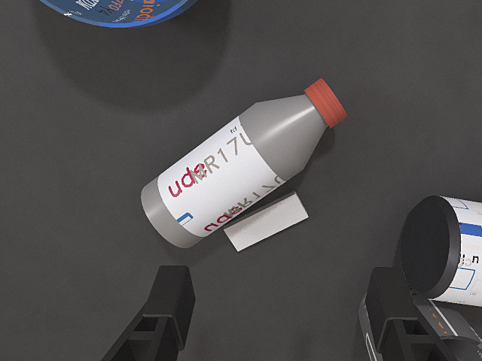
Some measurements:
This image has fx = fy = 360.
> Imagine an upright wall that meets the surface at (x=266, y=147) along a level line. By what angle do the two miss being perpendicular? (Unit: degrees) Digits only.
11
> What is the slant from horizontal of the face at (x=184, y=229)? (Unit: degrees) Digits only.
16
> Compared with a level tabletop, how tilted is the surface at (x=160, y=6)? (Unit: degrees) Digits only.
61
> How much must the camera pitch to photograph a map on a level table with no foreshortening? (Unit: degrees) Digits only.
21
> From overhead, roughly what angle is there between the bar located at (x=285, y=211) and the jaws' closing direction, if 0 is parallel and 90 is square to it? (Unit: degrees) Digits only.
28
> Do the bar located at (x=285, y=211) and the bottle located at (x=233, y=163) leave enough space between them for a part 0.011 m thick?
Yes
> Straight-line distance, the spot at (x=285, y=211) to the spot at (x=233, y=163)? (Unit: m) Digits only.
0.079
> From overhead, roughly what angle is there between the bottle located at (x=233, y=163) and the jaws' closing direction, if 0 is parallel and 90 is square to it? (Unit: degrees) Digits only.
36
